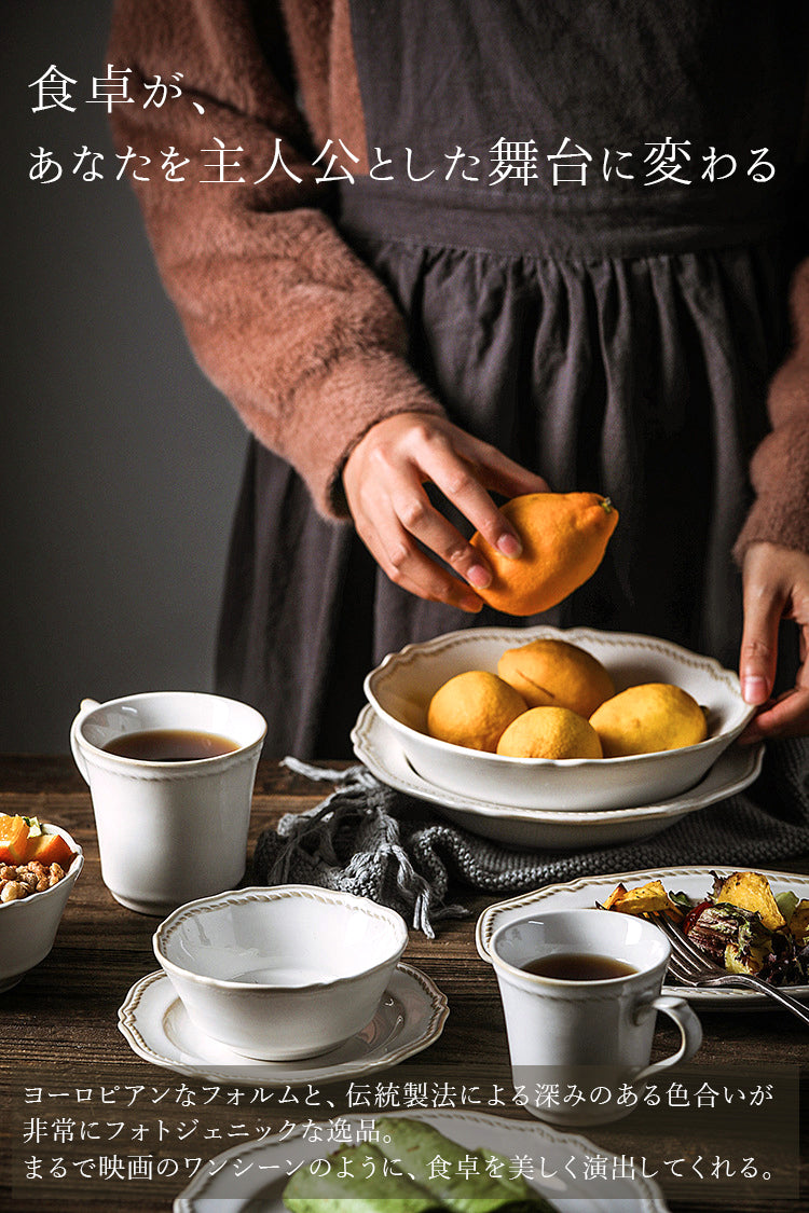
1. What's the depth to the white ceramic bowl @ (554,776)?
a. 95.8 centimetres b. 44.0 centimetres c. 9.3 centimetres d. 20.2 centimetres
a
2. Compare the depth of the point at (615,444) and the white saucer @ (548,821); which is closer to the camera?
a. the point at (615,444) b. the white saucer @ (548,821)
b
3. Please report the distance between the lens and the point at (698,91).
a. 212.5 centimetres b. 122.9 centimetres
b
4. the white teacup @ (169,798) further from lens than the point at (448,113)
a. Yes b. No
b
